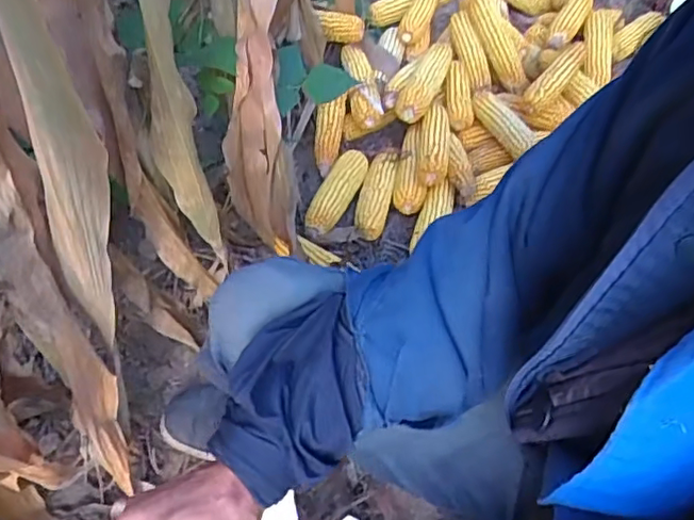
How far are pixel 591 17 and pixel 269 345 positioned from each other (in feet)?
4.012

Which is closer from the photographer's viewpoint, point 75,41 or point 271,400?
point 271,400

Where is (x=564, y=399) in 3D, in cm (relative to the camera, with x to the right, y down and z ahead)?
(10.3, 6.6, 30.1)

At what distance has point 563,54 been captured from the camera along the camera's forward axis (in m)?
1.244

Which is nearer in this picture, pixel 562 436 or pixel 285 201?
pixel 562 436

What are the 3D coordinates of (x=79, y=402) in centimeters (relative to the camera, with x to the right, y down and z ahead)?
(-30.7, 16.3, 72.9)

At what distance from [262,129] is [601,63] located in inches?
30.24

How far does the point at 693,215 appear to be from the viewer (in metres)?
0.232

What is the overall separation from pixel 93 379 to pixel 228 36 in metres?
0.485

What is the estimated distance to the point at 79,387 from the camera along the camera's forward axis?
2.356 feet

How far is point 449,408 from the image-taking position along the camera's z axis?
1.397ft

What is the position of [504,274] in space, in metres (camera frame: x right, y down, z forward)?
(0.101, 0.009, 0.408)

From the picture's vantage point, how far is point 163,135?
71.7cm

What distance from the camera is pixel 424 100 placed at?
1208 mm

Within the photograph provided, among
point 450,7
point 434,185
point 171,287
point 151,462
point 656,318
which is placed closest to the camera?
point 656,318

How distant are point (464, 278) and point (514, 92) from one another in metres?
0.978

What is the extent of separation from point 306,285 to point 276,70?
0.467m

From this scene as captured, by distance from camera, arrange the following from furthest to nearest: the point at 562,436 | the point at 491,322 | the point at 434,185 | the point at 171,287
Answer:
1. the point at 434,185
2. the point at 171,287
3. the point at 491,322
4. the point at 562,436

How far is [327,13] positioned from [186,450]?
918mm

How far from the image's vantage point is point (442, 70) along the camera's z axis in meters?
1.262

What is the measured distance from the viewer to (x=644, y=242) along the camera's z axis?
24.6cm

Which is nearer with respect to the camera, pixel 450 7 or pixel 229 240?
pixel 229 240

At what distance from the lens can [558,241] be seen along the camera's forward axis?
0.378m
